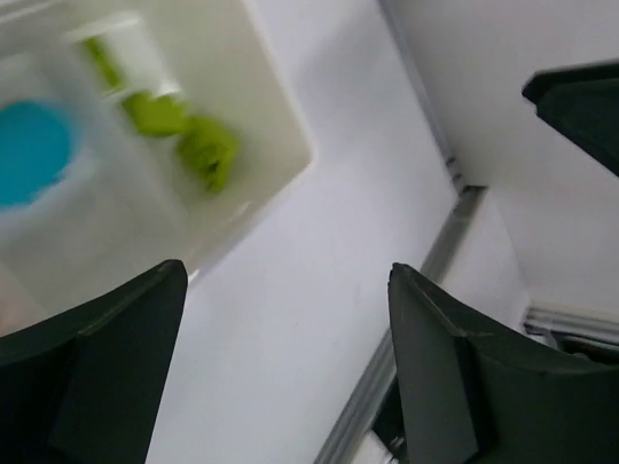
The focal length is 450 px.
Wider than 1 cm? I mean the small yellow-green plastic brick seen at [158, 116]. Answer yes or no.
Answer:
Yes
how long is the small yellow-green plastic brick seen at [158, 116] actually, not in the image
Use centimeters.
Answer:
It measures roughly 3.4 cm.
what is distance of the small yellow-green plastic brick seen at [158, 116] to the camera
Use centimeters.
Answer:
I'd say 27.2 cm.
